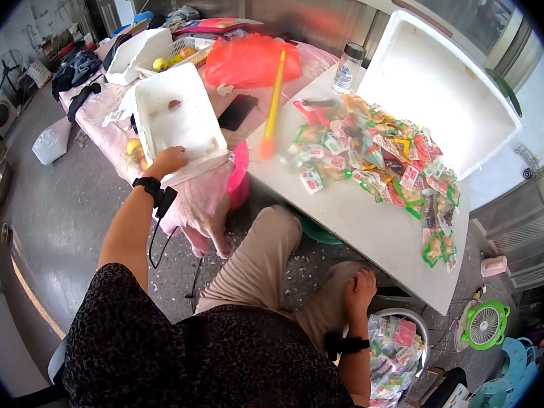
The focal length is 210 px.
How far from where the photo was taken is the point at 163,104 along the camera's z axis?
0.60 meters

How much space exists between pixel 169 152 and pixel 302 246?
698 millimetres

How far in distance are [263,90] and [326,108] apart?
0.851 feet

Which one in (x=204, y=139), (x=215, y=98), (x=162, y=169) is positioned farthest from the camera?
(x=215, y=98)

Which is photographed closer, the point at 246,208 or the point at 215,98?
the point at 215,98

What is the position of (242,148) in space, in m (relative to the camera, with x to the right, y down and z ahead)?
(-0.076, -0.143, 0.520)

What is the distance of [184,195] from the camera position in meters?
0.51

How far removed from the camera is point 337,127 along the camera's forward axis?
18.78 inches

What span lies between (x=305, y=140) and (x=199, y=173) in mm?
292

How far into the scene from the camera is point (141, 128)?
1.515 ft

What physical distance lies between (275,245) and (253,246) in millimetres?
51

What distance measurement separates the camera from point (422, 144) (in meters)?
0.54

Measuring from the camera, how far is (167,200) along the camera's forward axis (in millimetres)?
414

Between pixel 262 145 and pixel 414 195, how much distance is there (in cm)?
45.3

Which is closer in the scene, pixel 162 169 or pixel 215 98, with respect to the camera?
pixel 162 169

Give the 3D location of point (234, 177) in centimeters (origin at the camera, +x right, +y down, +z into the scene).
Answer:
(-9.2, -6.4, 50.2)

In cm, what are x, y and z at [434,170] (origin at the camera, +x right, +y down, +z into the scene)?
(53.7, -11.0, 52.3)

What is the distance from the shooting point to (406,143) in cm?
53.8

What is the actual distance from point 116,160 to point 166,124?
0.22 metres

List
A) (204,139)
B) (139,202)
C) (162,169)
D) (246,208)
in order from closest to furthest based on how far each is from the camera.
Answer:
1. (139,202)
2. (162,169)
3. (204,139)
4. (246,208)

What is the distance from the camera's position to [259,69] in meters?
0.67

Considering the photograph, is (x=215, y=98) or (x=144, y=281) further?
(x=215, y=98)

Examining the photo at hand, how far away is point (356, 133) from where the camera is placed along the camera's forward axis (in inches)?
20.80
